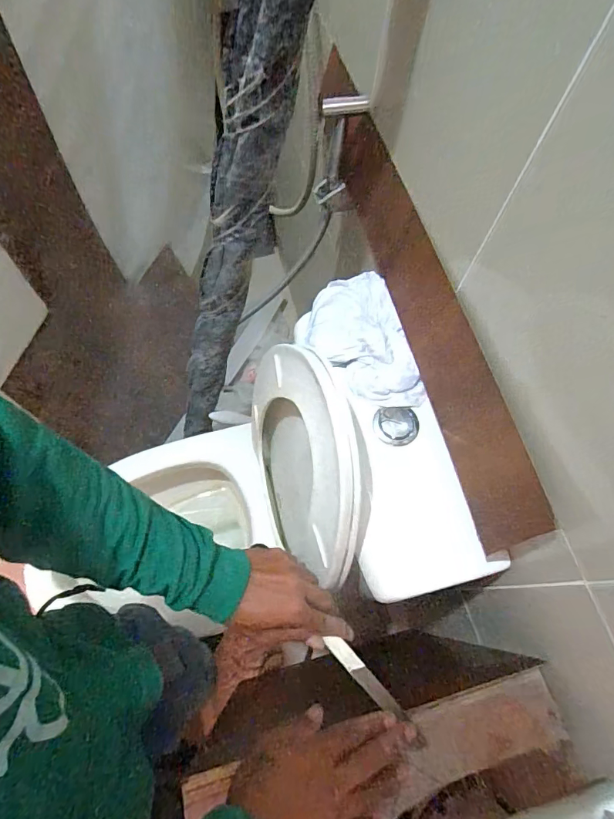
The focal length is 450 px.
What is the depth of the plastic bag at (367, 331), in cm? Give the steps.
Opposite edges: (336, 280), (385, 405)
Actual size ≈ 17.0 cm
Apparent size = √((385 - 336)² + (405 - 280)²) = 134 px
Depth = focal length · actual size / apparent size = 450 · 17.0 / 134 = 57.1 cm
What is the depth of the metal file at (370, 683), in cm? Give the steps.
Opposite edges: (328, 636), (402, 720)
Actual size ≈ 11.8 cm
Apparent size = √((402 - 328)² + (720 - 636)²) = 112 px
Depth = focal length · actual size / apparent size = 450 · 11.8 / 112 = 47.4 cm
